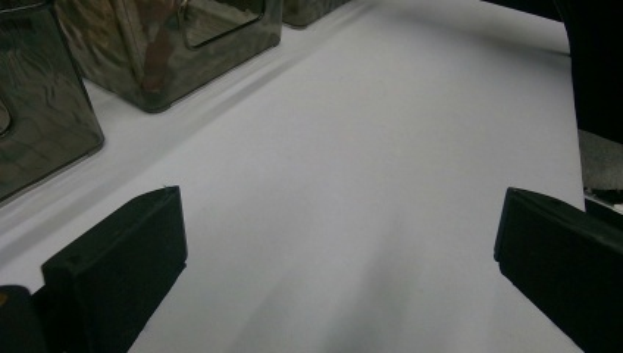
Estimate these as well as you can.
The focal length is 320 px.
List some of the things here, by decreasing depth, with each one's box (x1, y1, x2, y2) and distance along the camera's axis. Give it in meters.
- clear plastic container: [56, 0, 282, 113]; 0.184 m
- clear plastic container: [0, 0, 104, 202]; 0.150 m

